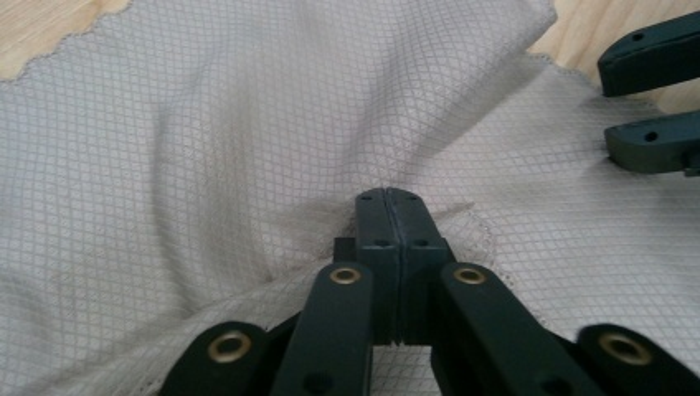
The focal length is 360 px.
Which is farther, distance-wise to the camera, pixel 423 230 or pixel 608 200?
pixel 608 200

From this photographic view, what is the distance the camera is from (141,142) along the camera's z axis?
121 millimetres

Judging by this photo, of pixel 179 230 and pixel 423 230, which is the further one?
pixel 179 230

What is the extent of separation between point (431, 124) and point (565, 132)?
5.0 cm

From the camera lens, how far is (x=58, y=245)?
0.361 ft

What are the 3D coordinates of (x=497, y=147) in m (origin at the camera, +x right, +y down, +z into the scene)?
(0.051, -0.018, 0.125)

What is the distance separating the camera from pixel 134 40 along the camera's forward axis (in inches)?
5.25

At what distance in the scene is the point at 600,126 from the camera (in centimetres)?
12.9

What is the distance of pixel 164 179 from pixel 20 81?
66 mm

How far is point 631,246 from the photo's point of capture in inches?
4.57

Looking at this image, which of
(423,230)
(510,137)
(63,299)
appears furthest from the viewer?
(510,137)

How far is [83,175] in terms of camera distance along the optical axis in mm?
117

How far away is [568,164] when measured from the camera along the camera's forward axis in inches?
4.88

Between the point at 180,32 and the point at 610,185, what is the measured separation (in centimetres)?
16.5

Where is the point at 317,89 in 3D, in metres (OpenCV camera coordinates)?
(-0.012, -0.039, 0.130)

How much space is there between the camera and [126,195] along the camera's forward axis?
0.380 feet

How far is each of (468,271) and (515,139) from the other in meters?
0.07
